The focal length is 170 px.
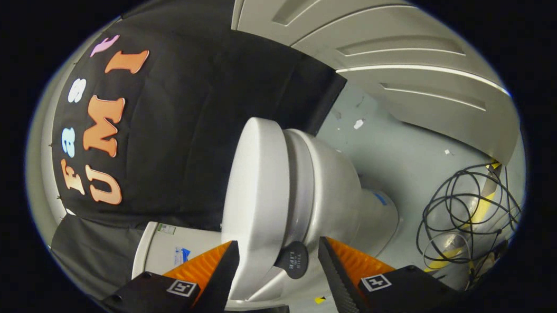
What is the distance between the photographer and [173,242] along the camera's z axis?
46.1 centimetres

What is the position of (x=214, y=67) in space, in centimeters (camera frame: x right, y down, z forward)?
(-37.5, -62.8, 83.0)

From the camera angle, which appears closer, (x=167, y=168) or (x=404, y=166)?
(x=404, y=166)

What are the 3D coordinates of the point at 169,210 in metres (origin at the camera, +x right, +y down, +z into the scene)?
(-0.886, 0.480, 1.104)

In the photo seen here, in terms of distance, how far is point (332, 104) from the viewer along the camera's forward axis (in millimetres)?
1200

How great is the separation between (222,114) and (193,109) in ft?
0.616

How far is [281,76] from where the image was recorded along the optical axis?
1.007 meters

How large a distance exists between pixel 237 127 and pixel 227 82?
34.7 centimetres

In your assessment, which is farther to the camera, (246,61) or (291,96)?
(291,96)

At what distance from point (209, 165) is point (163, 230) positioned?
25.76 inches

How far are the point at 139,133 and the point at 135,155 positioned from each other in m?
0.179

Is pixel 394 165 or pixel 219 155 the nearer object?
pixel 394 165

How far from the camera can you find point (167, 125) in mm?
868

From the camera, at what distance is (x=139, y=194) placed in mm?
928

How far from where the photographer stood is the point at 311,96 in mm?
1155

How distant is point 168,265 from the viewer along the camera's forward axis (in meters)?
0.343

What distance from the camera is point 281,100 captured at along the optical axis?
1091 millimetres
